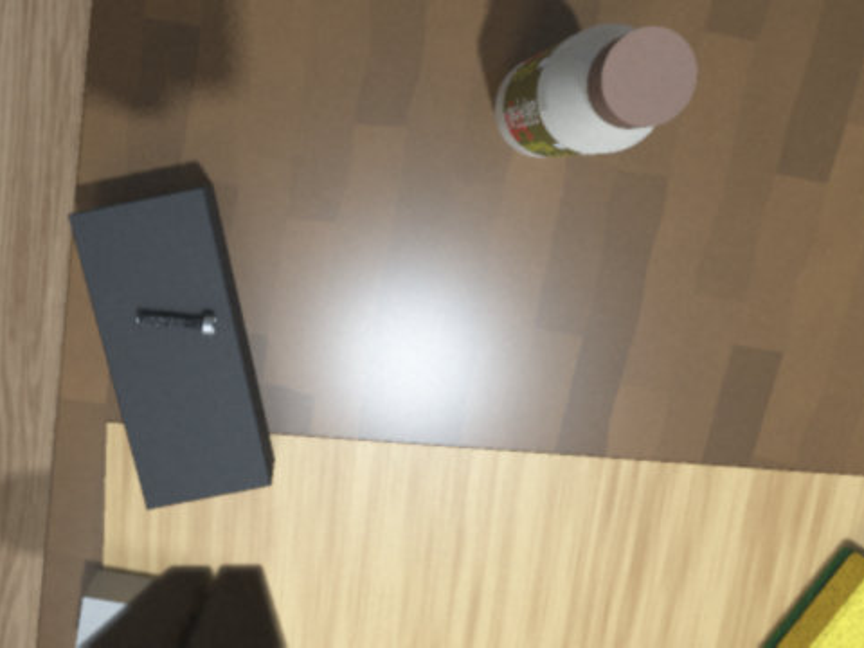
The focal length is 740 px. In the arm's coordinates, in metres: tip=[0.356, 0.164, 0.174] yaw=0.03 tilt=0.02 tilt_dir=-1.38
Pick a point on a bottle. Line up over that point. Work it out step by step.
Bottle: pixel (596, 90)
Going straight down, the gripper lands at: (284, 296)
Offset right in the picture ≈ 0.105 m
Offset up in the picture ≈ 0.082 m
Picture right, in the arm's axes = (cos(yaw), sin(yaw)) = (cos(0.03), sin(0.03)) = (1.000, 0.030)
Picture up, in the arm's axes = (-sin(yaw), cos(yaw)) = (-0.030, 1.000)
Move = offset right × picture right + offset up × picture up = 0.105 × (1.000, 0.030) + 0.082 × (-0.030, 1.000) = (0.103, 0.085) m
Goal = tip + move = (0.356, 0.164) + (0.103, 0.085) = (0.459, 0.249) m
Length of the move = √(0.103² + 0.085²) = 0.134 m
Lined up already (within 0.02 m)? 0.134 ≥ 0.02, so no
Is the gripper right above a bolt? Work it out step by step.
Bolt: pixel (180, 323)
Going straight down, the gripper lands at: (284, 296)
Offset right in the picture ≈ -0.042 m
Offset up in the picture ≈ -0.004 m
Picture right, in the arm's axes = (cos(yaw), sin(yaw)) = (cos(0.03), sin(0.03)) = (1.000, 0.030)
Picture up, in the arm's axes = (-sin(yaw), cos(yaw)) = (-0.030, 1.000)
Move = offset right × picture right + offset up × picture up = -0.042 × (1.000, 0.030) + (-0.004) × (-0.030, 1.000) = (-0.042, -0.005) m
Goal = tip + move = (0.356, 0.164) + (-0.042, -0.005) = (0.314, 0.159) m
Length of the move = √((-0.042)² + (-0.005)²) = 0.042 m
Lined up (within 0.02 m)? 0.042 ≥ 0.02, so no
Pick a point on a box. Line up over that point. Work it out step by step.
Box: pixel (175, 371)
Going straight down, the gripper lands at: (284, 296)
Offset right in the picture ≈ -0.047 m
Offset up in the picture ≈ -0.026 m
Picture right, in the arm's axes = (cos(yaw), sin(yaw)) = (cos(0.03), sin(0.03)) = (1.000, 0.030)
Picture up, in the arm's axes = (-sin(yaw), cos(yaw)) = (-0.030, 1.000)
Move = offset right × picture right + offset up × picture up = -0.047 × (1.000, 0.030) + (-0.026) × (-0.030, 1.000) = (-0.046, -0.027) m
Goal = tip + move = (0.356, 0.164) + (-0.046, -0.027) = (0.310, 0.137) m
Length of the move = √((-0.046)² + (-0.027)²) = 0.053 m
Lined up already (within 0.02 m)? 0.053 ≥ 0.02, so no
